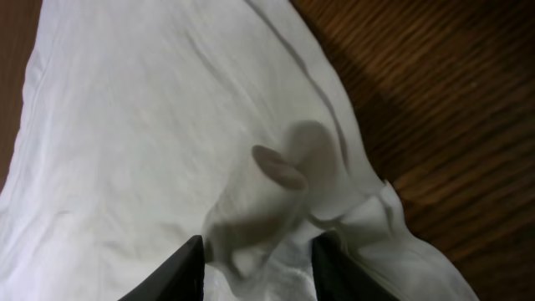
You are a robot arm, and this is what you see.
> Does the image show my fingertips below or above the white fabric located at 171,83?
below
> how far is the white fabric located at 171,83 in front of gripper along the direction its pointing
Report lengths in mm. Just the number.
61
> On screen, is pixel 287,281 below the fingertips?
yes
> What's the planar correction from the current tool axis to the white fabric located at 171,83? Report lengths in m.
left 0.046 and up 0.046
